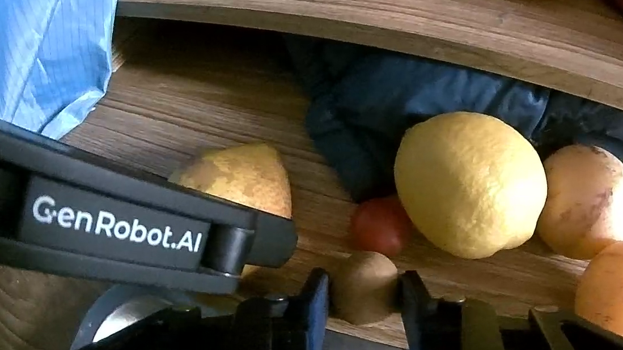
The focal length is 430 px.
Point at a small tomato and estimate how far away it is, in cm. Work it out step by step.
Position in the image: (380, 225)
Endpoints: (351, 217), (412, 230)
Size in pixels = sqrt((412 - 351)^2 + (230 - 217)^2) = 62 px
Real size: about 2.5 cm
Depth = focal length * real size / size in pixels = 430 * 2.5 / 62 = 17.3 cm
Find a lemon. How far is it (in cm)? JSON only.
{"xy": [470, 182], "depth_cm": 14.6}
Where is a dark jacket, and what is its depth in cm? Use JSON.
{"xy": [365, 106], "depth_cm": 18.6}
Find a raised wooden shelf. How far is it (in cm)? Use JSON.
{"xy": [416, 13], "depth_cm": 16.7}
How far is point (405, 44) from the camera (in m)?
0.17
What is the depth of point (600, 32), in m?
0.16
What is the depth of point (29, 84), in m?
0.18
